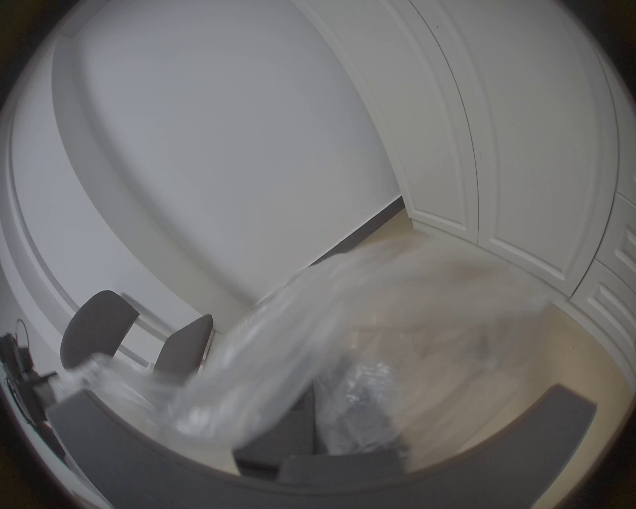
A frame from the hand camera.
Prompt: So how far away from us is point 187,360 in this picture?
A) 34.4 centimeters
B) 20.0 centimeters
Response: A)

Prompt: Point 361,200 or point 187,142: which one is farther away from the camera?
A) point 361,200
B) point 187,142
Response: A)

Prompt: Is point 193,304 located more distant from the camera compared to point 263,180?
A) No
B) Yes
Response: A)

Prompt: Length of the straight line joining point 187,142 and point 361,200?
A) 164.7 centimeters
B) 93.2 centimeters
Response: B)

